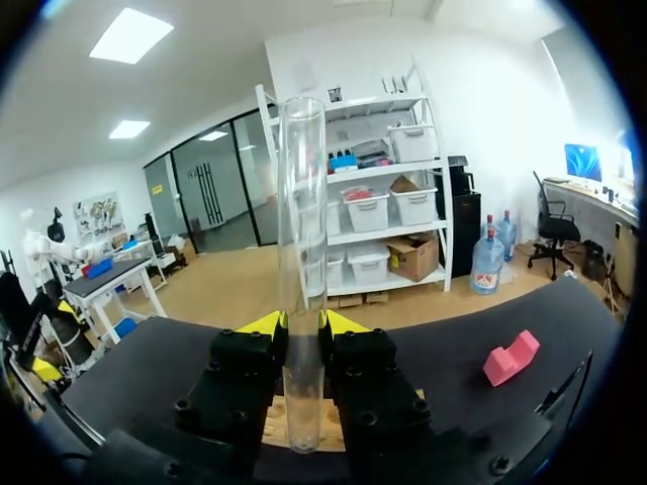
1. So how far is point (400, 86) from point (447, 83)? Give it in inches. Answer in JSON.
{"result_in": 28}
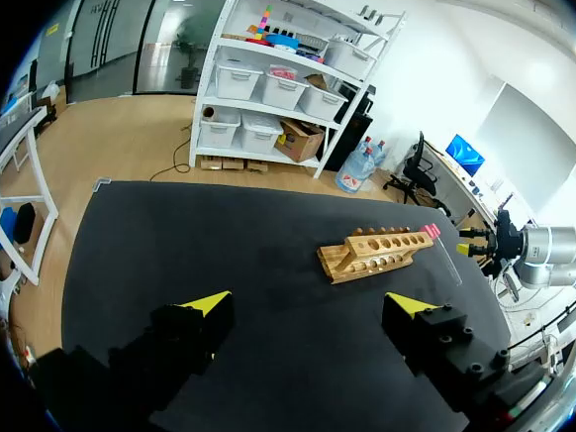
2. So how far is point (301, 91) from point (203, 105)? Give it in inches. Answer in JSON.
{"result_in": 27}
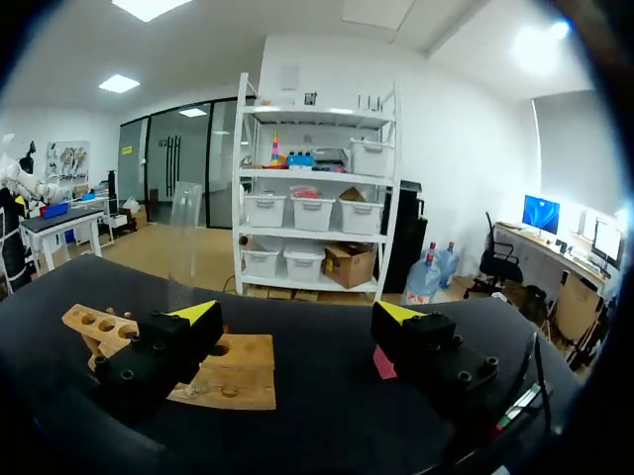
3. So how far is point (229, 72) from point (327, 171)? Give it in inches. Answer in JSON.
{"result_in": 100}
